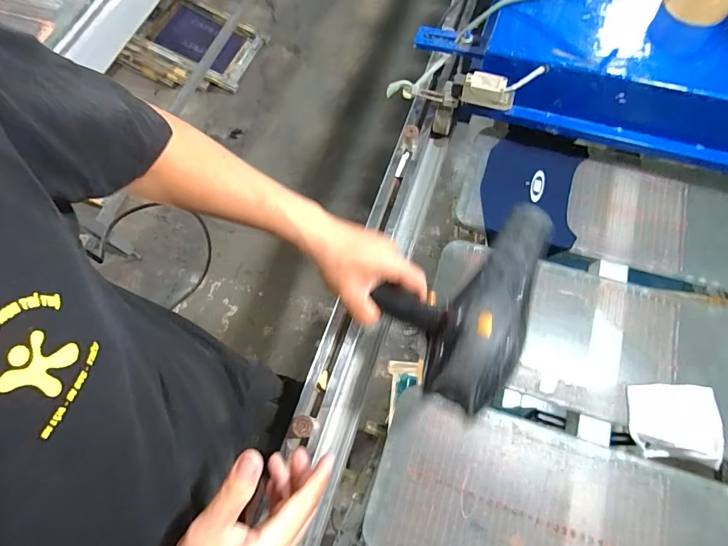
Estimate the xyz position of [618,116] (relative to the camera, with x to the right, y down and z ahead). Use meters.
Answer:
(0.394, -0.242, 0.597)

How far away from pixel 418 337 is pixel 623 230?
884 mm

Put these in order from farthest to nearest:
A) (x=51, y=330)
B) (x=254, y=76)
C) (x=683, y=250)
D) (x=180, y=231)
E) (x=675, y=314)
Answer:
(x=254, y=76), (x=180, y=231), (x=683, y=250), (x=675, y=314), (x=51, y=330)

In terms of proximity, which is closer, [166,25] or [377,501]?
[377,501]

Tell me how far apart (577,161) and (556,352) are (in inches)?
12.89

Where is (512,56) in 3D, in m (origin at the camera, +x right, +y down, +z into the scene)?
(0.209, -0.304, 0.542)

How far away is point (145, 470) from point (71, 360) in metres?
0.12

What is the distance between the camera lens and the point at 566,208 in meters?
0.61

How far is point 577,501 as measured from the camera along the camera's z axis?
0.46 m

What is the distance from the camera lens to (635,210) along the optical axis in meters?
0.61

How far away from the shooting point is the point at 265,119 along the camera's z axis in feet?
5.49

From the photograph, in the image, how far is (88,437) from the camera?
0.22m

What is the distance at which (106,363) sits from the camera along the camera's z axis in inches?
9.00

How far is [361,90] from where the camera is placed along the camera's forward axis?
1.88m

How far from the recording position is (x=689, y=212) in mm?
607

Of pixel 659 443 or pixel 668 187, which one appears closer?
pixel 659 443

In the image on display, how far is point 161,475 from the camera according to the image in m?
0.29

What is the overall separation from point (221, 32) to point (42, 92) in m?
2.13

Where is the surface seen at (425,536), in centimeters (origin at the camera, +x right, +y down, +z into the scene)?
(7.2, 31.2, 45.7)

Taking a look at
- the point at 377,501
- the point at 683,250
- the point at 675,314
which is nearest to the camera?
the point at 377,501

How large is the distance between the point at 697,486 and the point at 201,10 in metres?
2.49

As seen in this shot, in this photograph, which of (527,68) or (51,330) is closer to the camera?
(51,330)

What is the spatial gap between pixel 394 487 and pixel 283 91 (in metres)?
1.90
